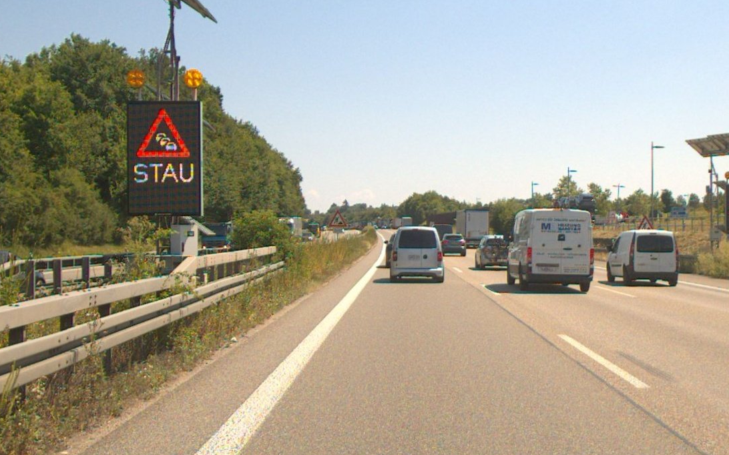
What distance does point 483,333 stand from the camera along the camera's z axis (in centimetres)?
1763

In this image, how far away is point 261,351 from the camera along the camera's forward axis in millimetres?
14757

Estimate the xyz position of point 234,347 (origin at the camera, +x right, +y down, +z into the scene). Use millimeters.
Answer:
(-1825, 1612, 15362)

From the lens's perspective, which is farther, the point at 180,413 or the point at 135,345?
the point at 135,345

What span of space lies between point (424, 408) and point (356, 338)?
674 centimetres

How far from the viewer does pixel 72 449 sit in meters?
8.03

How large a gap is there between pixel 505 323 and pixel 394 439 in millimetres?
11543

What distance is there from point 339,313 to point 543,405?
1220 centimetres

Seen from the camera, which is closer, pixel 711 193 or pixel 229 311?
pixel 229 311

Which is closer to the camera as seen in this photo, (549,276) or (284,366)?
(284,366)

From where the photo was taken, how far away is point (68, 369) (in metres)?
9.14

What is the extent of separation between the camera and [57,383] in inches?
365

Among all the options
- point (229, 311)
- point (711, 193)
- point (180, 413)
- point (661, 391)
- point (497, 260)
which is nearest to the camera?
point (180, 413)

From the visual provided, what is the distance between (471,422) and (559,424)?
2.42ft

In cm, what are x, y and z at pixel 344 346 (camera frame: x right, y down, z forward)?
(-28, 162, 1542)

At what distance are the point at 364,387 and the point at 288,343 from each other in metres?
4.85

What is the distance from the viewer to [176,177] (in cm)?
2036

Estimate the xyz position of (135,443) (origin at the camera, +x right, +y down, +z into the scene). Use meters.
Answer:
(-1.72, 1.56, 8.27)

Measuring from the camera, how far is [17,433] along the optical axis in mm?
7535

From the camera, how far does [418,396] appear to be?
10.6 meters

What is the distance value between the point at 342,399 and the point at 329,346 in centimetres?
498

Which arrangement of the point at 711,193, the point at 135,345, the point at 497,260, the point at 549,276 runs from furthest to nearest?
1. the point at 711,193
2. the point at 497,260
3. the point at 549,276
4. the point at 135,345

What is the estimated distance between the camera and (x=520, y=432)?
343 inches
